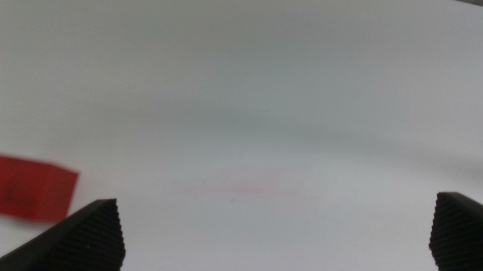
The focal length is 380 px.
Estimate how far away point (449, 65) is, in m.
0.408
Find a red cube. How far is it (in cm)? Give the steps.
Position in the image: (36, 189)
Endpoints: (29, 221), (40, 162)
Span in the image = √((40 − 29)² + (221 − 162)²) = 60 px
Physical span ≈ 4.8 cm
Depth = focal length × physical span / span in the image = 380 × 4.8 / 60 = 30.4 cm
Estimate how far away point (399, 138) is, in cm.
38.4
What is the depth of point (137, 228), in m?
0.353
